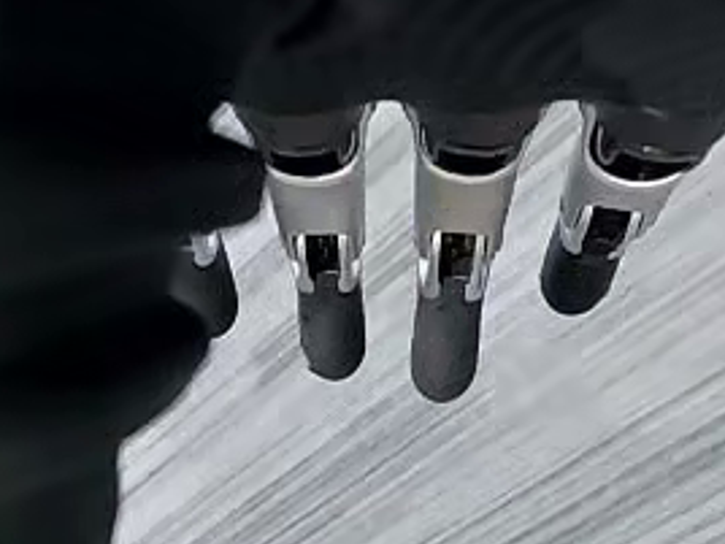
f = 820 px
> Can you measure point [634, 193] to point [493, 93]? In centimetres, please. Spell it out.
Six centimetres
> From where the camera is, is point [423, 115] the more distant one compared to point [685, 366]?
No
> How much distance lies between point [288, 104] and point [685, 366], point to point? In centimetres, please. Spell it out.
Forty-eight centimetres
